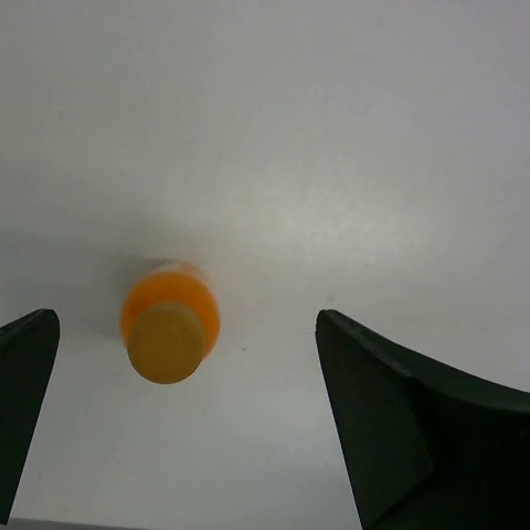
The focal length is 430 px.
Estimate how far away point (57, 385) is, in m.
0.337
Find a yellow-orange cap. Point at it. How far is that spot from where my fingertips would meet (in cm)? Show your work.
Where the fingertips would meet: at (185, 318), depth ≈ 14.9 cm
Yellow-orange cap: at (167, 339), depth ≈ 21.5 cm
Ahead = object depth - fingertip depth = 21.5 - 14.9 = 6.6 cm
Right of the fingertips ≈ -1.2 cm
Down from the fingertips ≈ 1.8 cm
Straight-line distance = √(ahead² + right² + down²) = √(6.6² + (-1.2)² + 1.8²) = 6.9 cm
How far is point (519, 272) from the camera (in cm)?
33.7
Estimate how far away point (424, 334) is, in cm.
34.1
